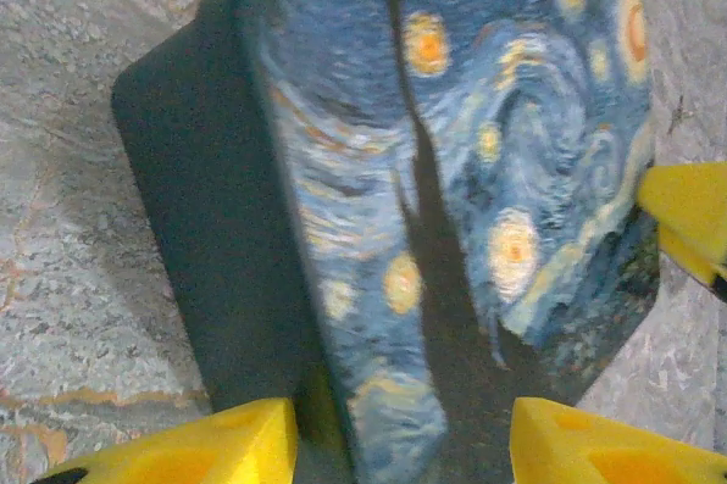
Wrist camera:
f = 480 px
In the gripper's frame, the dark-teal starry-night-printed box at pixel <488, 195> sits relative to its pointing line, up or down, at 34 millimeters up.
The side of the gripper that the dark-teal starry-night-printed box at pixel <488, 195> is on is the right.
